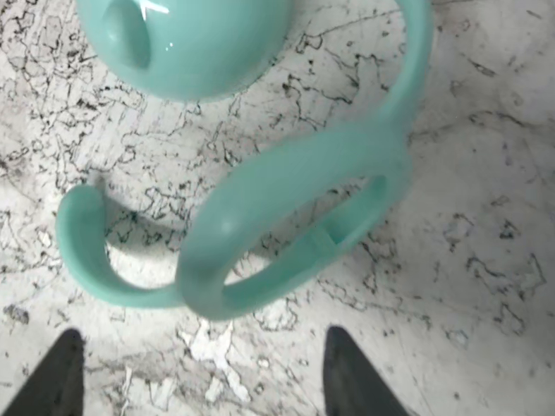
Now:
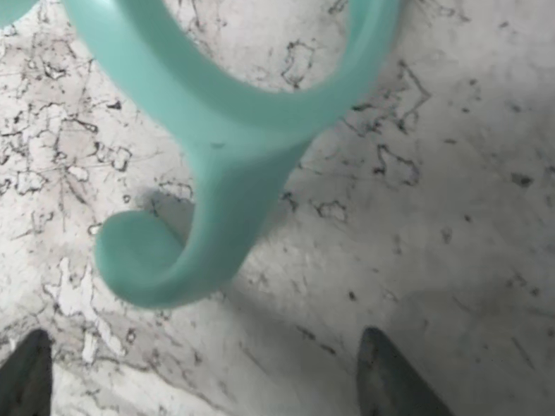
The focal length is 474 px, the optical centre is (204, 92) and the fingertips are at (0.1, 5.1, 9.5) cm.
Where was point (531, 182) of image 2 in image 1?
out of view
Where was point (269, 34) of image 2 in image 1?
[442, 201]
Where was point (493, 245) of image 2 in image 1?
out of view
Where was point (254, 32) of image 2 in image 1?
[431, 194]
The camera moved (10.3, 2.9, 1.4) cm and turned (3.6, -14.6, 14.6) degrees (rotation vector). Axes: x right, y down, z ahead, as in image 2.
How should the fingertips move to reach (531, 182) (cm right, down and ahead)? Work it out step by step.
Same point in image 1: out of view, so can't triangulate
Estimated depth: about 8.9 cm
Right of the camera = (x - centre x) * depth / focal length = (531 - 204) * 8.9 / 474 = 6.1 cm
Down from the camera = (y - centre y) * depth / focal length = (182 - 92) * 8.9 / 474 = 1.7 cm
Offset = (right, down, depth) - fingertips = (6.1, 1.7, 8.9) - (0.1, 5.1, 9.5) = (6.0, -3.4, -0.6) cm
Would the fingertips close on that exact spot? no
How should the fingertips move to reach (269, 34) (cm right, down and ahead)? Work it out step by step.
Same point in image 1: (442, 201)
Lens distortion: small
With the camera's turn undone = (442, 201) rotated by (-3.6, 14.6, -14.6) degrees = (654, 162)
Disparity in x = 654 - 269 = 385 px
Pixels from centre = 654 - 204 = 450 px
Depth = (focal length * move right - pixels from centre * move ahead) / disparity = (474 * 10.3 - 450 * 1.4) / 385 = (4882.2 - 630) / 385 = 4252.2 / 385 = 11.0 cm
Right of the camera = (x - centre x) * depth / focal length = (269 - 204) * 11.0 / 474 = 1.5 cm
Down from the camera = (y - centre y) * depth / focal length = (34 - 92) * 11.0 / 474 = -1.3 cm
Offset = (right, down, depth) - fingertips = (1.5, -1.3, 11.0) - (0.1, 5.1, 9.5) = (1.4, -6.4, 1.5) cm
Would the fingertips close on that exact spot? no
